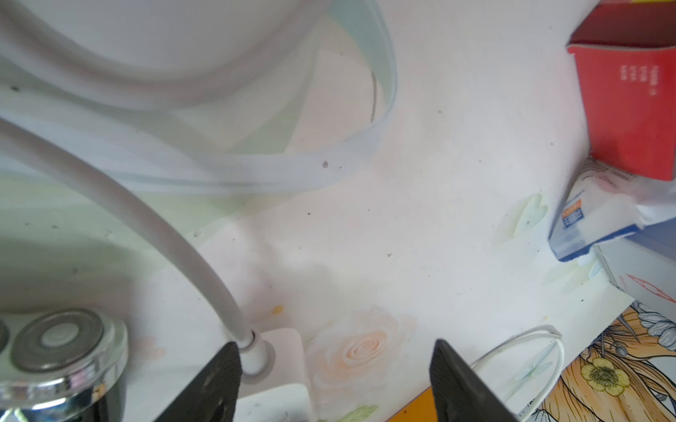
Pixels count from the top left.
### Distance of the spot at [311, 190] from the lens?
I'd say 12.1 cm.

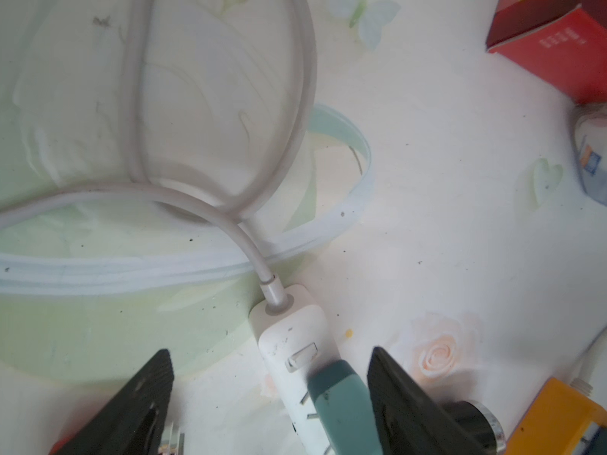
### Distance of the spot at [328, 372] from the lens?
I'd say 14.2 cm.

